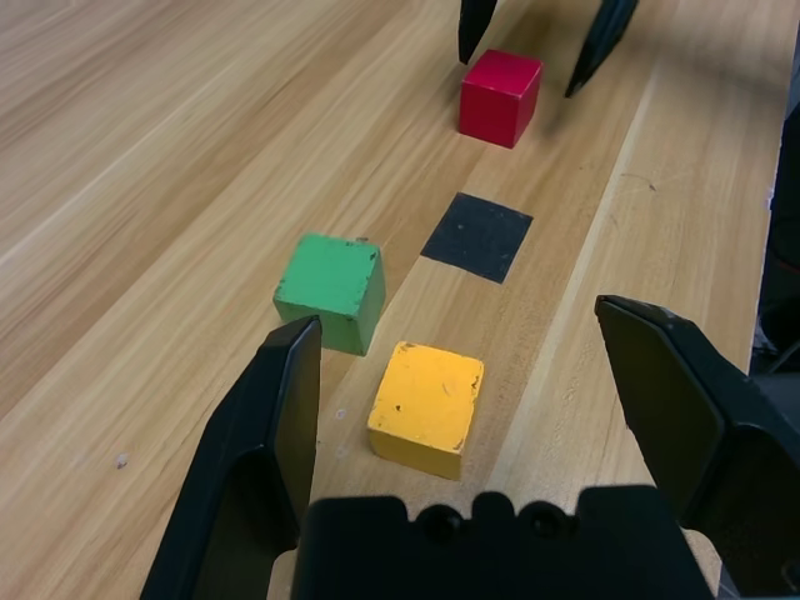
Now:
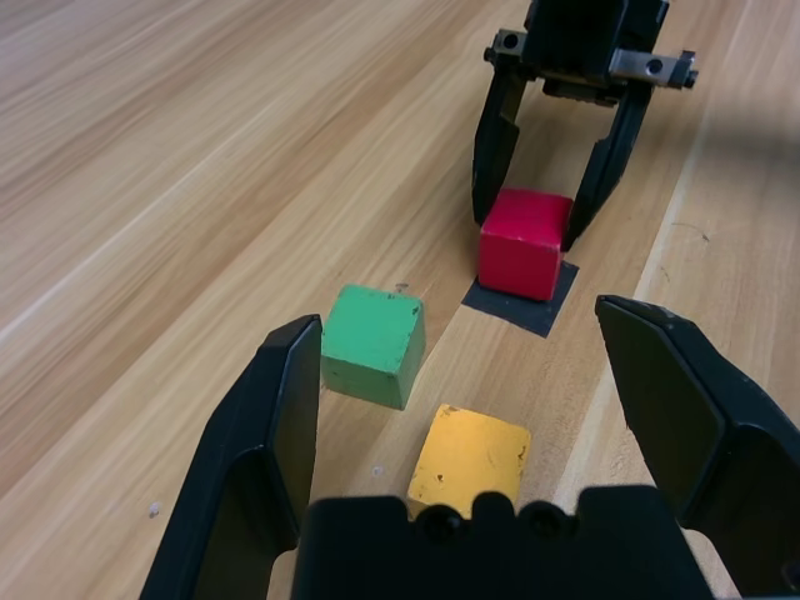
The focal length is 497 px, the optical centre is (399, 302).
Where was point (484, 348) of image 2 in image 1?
[442, 295]
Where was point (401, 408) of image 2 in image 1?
[363, 353]
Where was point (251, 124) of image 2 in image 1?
[208, 87]
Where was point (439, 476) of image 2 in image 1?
[397, 407]
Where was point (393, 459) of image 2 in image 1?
[356, 401]
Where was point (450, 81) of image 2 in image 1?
[407, 43]
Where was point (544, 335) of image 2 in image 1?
[500, 281]
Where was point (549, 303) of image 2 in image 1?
[505, 251]
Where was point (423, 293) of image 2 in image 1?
[382, 245]
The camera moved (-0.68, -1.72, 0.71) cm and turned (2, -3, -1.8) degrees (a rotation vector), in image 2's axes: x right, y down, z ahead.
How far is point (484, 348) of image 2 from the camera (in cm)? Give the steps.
Same point in image 1: (442, 295)
Lens distortion: small
Without the rotation = (442, 295) rotated by (-2, 3, 1.8) degrees = (468, 314)
Shift in y = 314 - 348 = -34 px
Pixels from centre = 314 - 302 = 12 px
Depth = (focal length * move down - pixels from centre * move ahead) / shift = (497 * (-1.72) - 12 * 0.71) / (-34) = (-854.84 - 8.52) / (-34) = -863.36 / (-34) = 25.4 cm
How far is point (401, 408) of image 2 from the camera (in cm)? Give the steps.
Same point in image 1: (363, 353)
Lens distortion: small
Without the rotation = (363, 353) rotated by (-2, 3, 1.8) degrees = (387, 370)
Shift in y = 370 - 408 = -38 px
Pixels from centre = 370 - 302 = 68 px
Depth = (focal length * move down - pixels from centre * move ahead) / shift = (497 * (-1.72) - 68 * 0.71) / (-38) = (-854.84 - 48.28) / (-38) = -903.12 / (-38) = 23.8 cm
